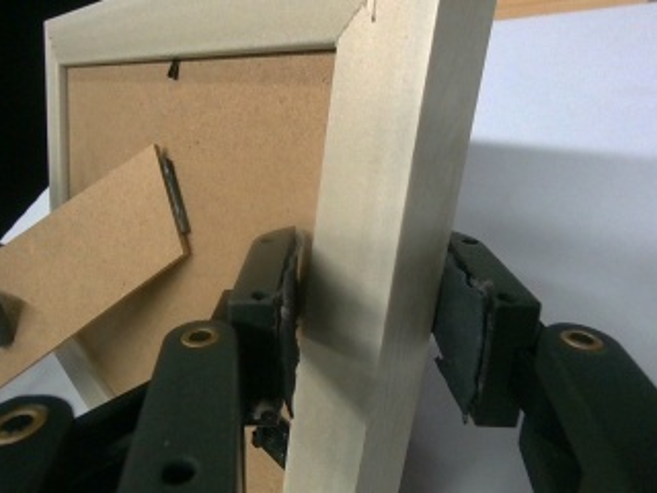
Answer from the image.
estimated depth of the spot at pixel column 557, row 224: 18 centimetres.
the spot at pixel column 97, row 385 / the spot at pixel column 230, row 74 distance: 19 centimetres.
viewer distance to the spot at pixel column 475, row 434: 16 centimetres.
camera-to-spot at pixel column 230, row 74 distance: 14 centimetres.
